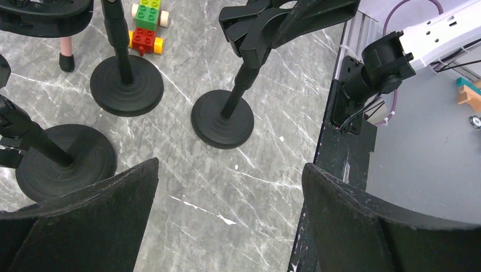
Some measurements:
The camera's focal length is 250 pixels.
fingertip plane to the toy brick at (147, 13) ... 13 inches.
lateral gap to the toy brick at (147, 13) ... 6 inches left.
